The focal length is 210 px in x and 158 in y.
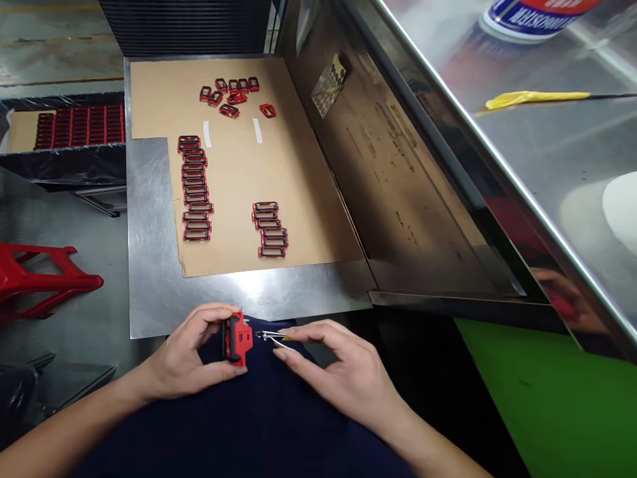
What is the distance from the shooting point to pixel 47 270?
83.4 centimetres

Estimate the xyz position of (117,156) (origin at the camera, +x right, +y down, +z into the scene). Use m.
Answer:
(-0.694, -0.400, 0.542)

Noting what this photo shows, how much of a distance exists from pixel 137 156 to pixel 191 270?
0.460 metres

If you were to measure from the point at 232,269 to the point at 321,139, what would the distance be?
0.563 meters

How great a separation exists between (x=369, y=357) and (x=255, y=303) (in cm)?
29.2

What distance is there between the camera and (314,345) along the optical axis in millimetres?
242

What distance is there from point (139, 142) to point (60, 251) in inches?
42.78

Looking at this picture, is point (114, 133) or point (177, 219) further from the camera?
point (114, 133)

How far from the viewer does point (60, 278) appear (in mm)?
679

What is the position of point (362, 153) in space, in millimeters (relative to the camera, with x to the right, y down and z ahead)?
(87, -253, 534)

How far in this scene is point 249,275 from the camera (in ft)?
1.562

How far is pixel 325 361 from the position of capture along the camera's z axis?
0.240 meters

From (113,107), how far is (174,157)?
54.7 cm

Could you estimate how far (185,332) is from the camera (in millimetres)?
191

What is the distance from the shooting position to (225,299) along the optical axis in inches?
17.42

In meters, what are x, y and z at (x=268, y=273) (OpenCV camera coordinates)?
(-0.115, 0.109, 0.498)

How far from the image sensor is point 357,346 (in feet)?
0.786

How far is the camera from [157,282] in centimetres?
39.3

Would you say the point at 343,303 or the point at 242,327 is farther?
the point at 343,303

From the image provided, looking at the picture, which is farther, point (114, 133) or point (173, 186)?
point (114, 133)

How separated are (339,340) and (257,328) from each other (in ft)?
0.797
